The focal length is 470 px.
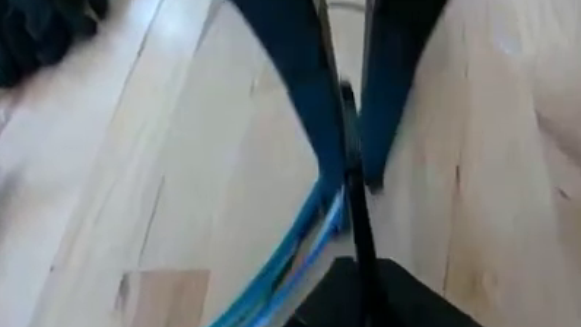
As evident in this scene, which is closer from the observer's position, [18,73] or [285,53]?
[285,53]

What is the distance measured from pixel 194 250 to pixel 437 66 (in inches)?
5.98

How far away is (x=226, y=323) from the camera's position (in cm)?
19.6

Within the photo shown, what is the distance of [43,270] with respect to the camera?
0.254 m

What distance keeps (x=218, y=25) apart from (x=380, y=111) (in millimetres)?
232

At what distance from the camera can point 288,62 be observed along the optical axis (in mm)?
114

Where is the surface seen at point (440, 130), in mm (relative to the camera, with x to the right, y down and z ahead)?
(70, -15, 217)

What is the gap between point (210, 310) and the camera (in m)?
0.204

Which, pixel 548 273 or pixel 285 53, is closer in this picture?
pixel 285 53

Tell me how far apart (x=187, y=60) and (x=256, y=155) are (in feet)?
0.352

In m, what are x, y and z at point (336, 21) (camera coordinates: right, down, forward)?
(0.028, -0.086, 0.291)

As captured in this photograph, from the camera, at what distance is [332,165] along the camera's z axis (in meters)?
0.140

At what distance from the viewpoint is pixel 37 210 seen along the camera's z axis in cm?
28.4

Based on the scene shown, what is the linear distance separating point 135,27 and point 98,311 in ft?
0.746

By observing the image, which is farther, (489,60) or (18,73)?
(18,73)

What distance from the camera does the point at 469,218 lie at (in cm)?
18.7

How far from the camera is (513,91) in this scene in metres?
0.215
